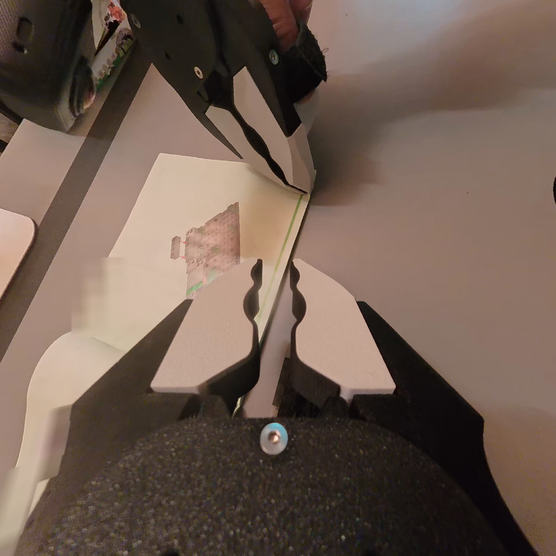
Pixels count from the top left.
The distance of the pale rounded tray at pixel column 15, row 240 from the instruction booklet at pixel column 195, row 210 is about 9 inches.
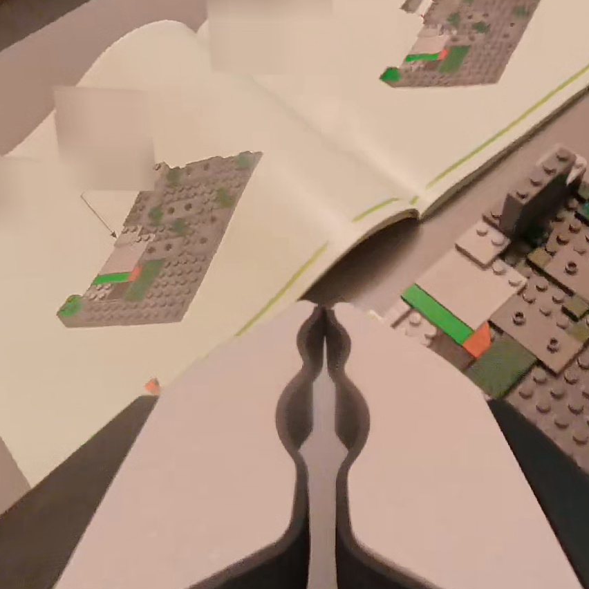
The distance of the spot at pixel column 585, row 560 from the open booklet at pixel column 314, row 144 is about 9 inches.
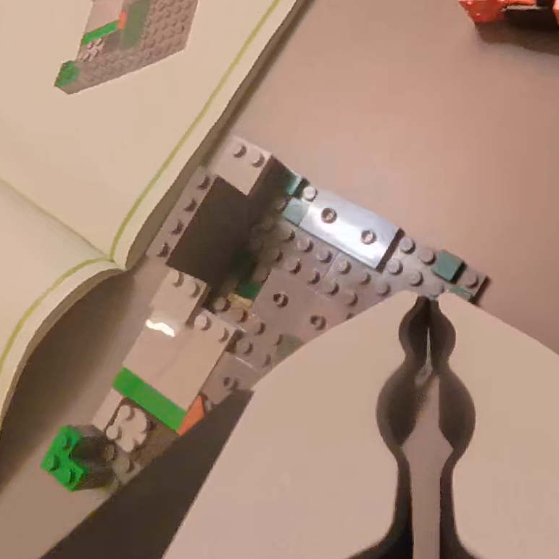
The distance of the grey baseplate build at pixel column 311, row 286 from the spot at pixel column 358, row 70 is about 3 inches.
